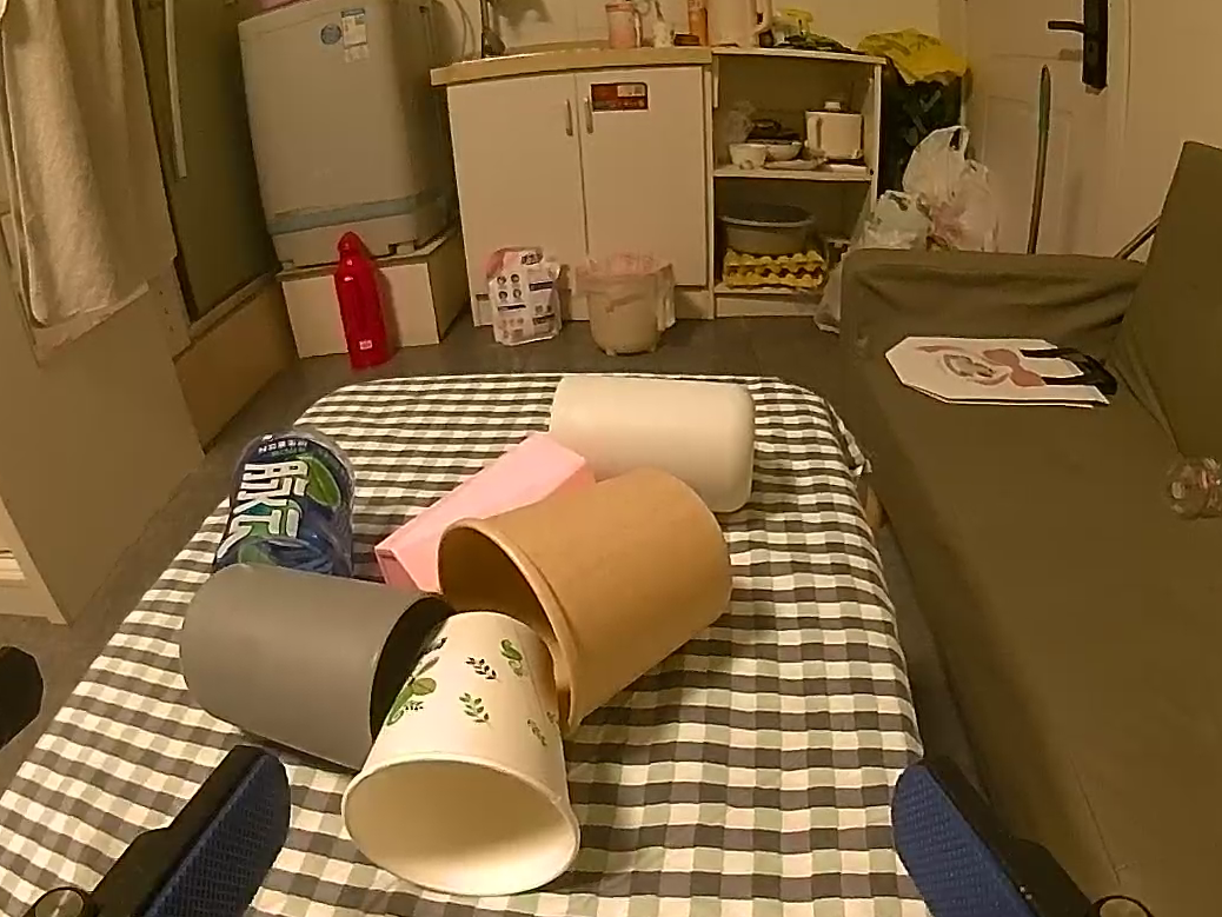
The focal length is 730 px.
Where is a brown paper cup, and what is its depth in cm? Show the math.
Pixel: (617, 570)
Edges: (539, 502), (659, 662)
Size in pixels = √((659 - 539)² + (662 - 502)²) = 200 px
Actual size ≈ 7.3 cm
Distance = focal length · actual size / size in pixels = 730 · 7.3 / 200 = 26.6 cm
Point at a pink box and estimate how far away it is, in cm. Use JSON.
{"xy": [538, 464], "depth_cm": 33.1}
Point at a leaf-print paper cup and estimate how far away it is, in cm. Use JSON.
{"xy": [460, 793], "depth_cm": 21.4}
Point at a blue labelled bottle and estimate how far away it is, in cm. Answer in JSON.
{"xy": [290, 506], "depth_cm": 30.6}
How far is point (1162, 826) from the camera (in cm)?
39.7
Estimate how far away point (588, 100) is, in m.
1.68
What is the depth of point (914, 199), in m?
1.74
